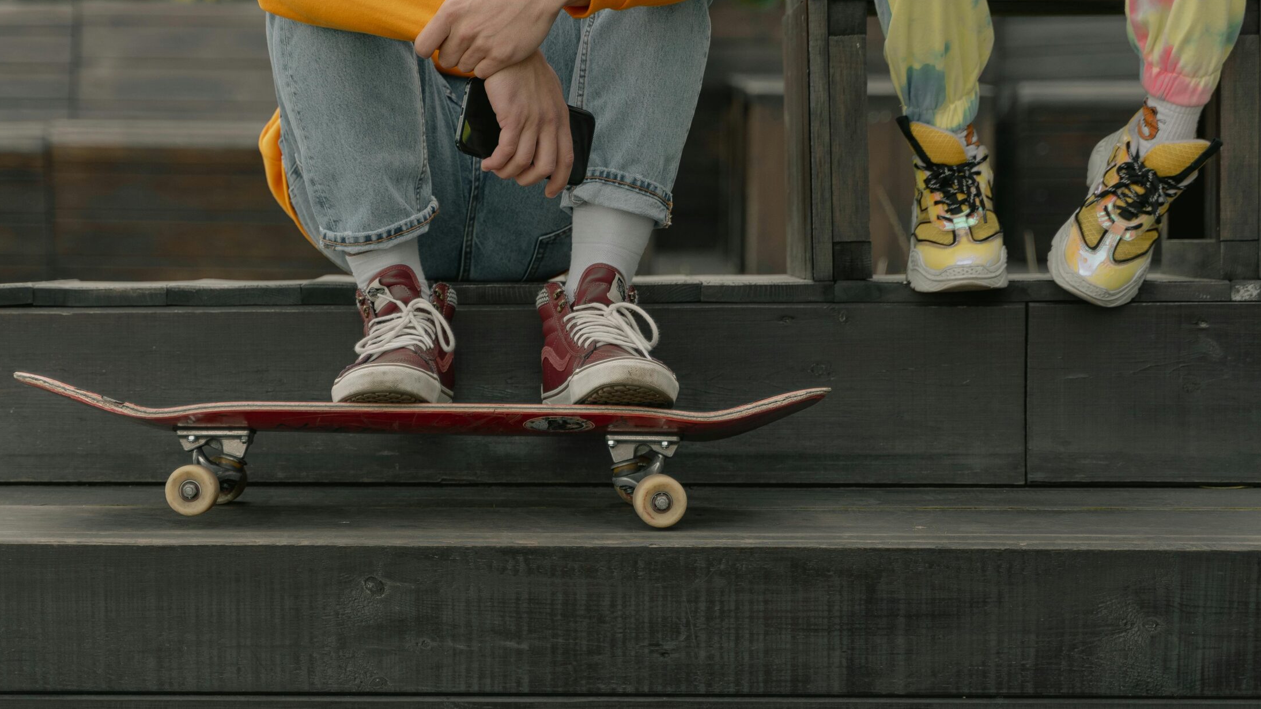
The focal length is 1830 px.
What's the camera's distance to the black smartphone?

1.9 metres

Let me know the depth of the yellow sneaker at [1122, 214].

2.0 metres

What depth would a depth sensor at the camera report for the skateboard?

1.8 metres

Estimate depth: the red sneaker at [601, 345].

1.8 metres

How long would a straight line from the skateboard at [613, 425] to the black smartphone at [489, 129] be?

0.3 metres

